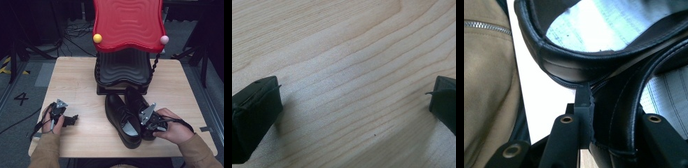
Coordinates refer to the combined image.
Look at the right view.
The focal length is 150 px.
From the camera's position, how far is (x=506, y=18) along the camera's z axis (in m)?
0.215

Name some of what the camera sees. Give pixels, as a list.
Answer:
- pale insole (685,101)

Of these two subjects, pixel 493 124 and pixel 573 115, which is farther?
pixel 493 124

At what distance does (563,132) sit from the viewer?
66mm

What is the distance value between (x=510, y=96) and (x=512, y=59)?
5.4cm

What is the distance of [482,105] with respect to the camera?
0.609 ft

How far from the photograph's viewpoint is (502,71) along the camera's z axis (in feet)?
0.658

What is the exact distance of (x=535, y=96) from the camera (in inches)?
6.75

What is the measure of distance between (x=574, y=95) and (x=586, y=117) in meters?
0.088

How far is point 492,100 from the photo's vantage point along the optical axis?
0.196 m

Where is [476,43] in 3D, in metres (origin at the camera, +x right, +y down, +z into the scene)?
(-0.115, -0.048, 0.185)

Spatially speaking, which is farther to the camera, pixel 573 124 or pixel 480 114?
pixel 480 114

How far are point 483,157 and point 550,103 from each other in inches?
5.25

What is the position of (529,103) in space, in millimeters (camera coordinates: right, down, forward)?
(-51, 21, 172)

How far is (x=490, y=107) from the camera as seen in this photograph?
7.73 inches

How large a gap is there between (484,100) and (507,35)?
0.284 ft

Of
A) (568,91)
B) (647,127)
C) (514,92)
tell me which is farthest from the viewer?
(514,92)

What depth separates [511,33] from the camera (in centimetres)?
21.2
